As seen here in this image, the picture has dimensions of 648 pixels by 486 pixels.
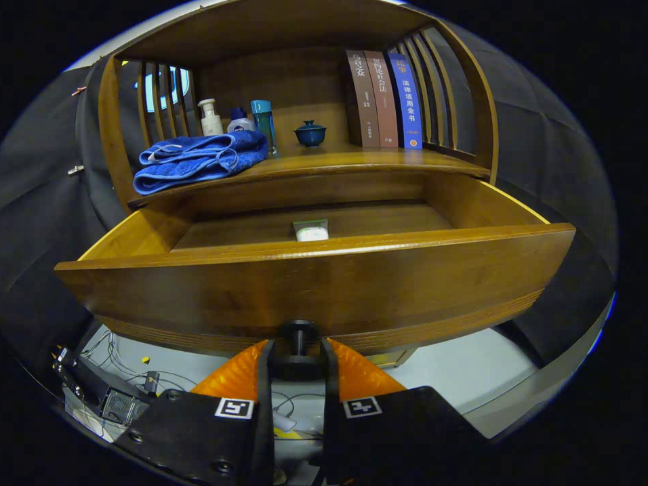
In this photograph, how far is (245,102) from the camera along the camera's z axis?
0.45 m

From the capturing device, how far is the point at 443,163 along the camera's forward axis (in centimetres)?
24.6

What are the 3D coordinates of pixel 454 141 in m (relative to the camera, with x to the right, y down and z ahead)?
(0.230, -0.202, 0.296)

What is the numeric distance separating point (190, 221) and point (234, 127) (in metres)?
0.25

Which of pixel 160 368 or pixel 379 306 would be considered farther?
pixel 160 368

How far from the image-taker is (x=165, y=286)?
0.12 m

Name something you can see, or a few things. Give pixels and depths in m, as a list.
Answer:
- folded blue towel (196, 159): 0.231 m
- countertop (349, 160): 0.254 m
- pump bottle (210, 118): 0.353 m
- wooden drawer (315, 284): 0.123 m
- blue lidded cup (310, 133): 0.389 m
- small white-and-blue jar (240, 121): 0.385 m

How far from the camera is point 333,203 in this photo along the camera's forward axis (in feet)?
1.31

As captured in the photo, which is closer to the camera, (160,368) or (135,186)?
(135,186)

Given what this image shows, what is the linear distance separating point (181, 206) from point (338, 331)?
37.2 cm

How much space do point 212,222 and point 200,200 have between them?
60mm

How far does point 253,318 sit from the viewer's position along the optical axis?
134 mm

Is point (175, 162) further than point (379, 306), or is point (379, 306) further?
point (175, 162)

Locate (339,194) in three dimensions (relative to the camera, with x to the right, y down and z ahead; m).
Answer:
(0.030, -0.101, 0.391)

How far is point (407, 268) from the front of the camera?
12.0 cm

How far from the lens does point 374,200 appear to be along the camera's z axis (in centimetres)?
40.0

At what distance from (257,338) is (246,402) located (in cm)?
8.8

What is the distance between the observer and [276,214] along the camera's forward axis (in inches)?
14.83
